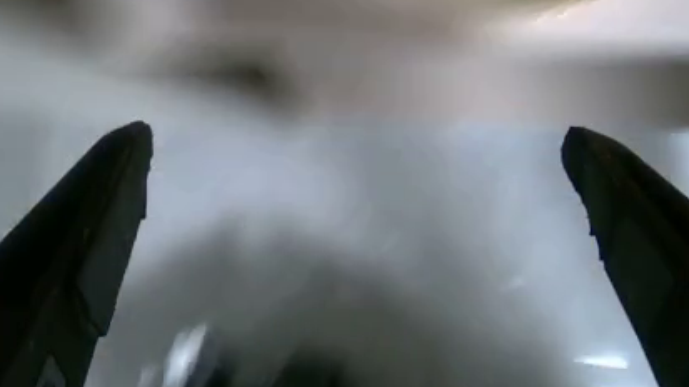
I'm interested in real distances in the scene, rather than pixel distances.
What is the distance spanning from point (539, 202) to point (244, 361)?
412 mm

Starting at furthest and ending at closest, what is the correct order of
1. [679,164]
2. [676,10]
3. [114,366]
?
[114,366]
[679,164]
[676,10]

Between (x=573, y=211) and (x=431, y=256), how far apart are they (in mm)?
161

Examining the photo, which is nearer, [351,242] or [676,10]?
[676,10]

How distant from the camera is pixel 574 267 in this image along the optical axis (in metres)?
0.606

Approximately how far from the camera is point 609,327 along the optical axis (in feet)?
1.971

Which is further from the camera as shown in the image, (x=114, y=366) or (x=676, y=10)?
(x=114, y=366)

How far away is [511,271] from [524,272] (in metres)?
0.014

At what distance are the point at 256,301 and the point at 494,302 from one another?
28.9 centimetres

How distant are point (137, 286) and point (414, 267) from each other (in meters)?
0.379

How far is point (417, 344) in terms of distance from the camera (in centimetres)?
65.6

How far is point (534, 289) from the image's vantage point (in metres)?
0.619

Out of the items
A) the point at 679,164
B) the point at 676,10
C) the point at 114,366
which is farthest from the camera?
the point at 114,366

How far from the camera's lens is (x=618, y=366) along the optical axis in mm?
602

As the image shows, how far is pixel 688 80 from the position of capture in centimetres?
46.5

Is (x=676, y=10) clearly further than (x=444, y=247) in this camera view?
No

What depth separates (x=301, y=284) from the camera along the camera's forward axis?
68.7cm

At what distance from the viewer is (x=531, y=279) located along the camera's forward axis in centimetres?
61.9

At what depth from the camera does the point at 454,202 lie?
0.634m

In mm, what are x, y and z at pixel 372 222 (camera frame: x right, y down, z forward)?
(33, 34, 658)

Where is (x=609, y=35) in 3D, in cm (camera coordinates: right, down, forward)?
(11.6, -6.9, 24.0)

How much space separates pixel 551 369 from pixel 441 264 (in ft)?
0.524

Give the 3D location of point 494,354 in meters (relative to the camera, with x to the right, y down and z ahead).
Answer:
(0.167, 0.179, 0.635)
